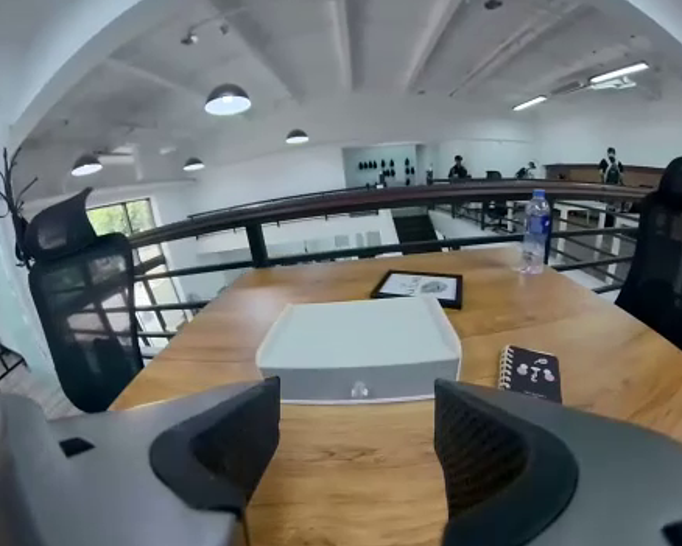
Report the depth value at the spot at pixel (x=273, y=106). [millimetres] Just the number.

4608

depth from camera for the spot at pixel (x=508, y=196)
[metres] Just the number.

0.780

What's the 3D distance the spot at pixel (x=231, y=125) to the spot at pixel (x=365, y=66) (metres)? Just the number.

3.318

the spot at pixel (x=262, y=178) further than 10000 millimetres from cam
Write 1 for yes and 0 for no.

0

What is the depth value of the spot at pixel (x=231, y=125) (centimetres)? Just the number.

484.6

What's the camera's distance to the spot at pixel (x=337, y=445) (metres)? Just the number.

0.229

